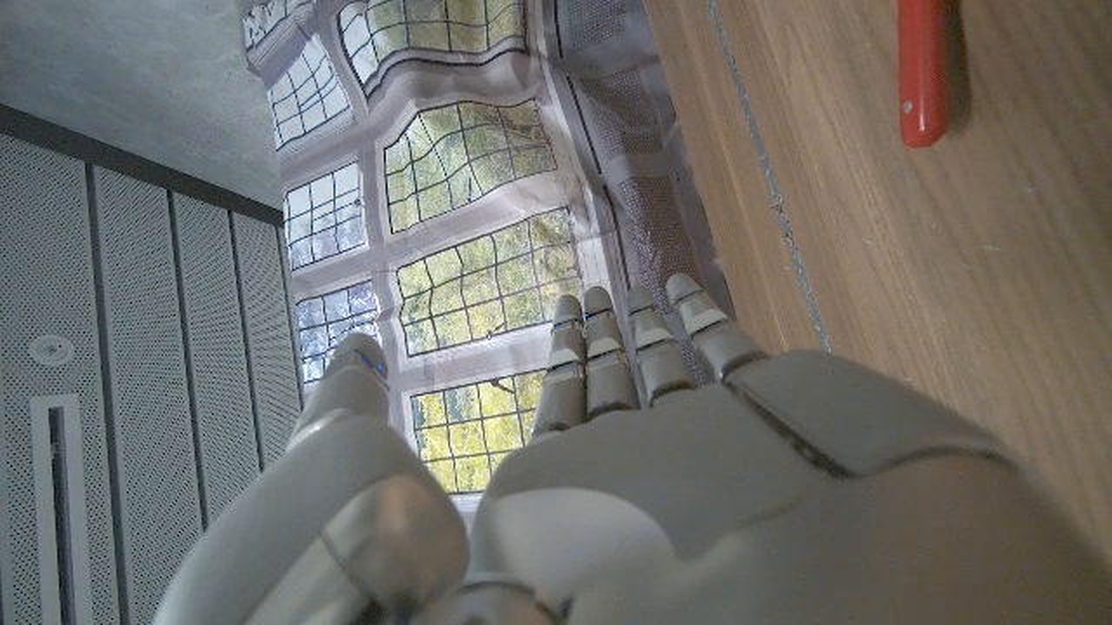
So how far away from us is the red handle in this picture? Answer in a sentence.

Looking through the camera, the red handle is about 15.4 cm away.

